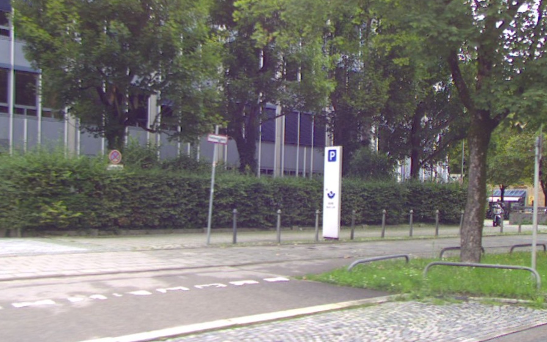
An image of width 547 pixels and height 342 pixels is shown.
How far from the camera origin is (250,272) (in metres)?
10.8

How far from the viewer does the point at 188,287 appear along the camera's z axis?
29.9 ft

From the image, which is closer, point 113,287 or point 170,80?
point 113,287

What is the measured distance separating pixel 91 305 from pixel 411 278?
534 centimetres

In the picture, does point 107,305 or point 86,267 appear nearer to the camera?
point 107,305

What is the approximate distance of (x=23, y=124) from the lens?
84.1 ft

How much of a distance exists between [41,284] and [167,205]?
1143cm

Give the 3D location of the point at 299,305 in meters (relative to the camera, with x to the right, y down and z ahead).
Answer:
(0.36, 1.80, 8.37)

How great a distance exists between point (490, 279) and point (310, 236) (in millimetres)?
8869

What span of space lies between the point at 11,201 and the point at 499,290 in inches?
572

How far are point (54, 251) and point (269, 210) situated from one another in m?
11.7

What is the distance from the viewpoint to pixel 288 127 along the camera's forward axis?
35.9 m

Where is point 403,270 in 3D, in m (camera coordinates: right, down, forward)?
(2.28, 1.69, 10.72)

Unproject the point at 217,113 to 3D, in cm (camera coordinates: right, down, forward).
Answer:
(-231, -228, 2524)

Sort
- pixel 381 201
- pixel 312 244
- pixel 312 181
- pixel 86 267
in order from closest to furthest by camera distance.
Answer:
pixel 86 267
pixel 312 244
pixel 312 181
pixel 381 201

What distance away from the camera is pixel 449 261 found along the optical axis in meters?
12.3

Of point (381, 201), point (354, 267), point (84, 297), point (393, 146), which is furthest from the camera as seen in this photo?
point (393, 146)

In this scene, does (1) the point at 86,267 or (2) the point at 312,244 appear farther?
(2) the point at 312,244

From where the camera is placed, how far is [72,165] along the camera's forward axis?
58.1 ft

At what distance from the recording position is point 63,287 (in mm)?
8540

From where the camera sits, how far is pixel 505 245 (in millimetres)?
18320

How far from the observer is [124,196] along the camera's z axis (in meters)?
19.0

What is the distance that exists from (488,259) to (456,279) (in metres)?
2.46
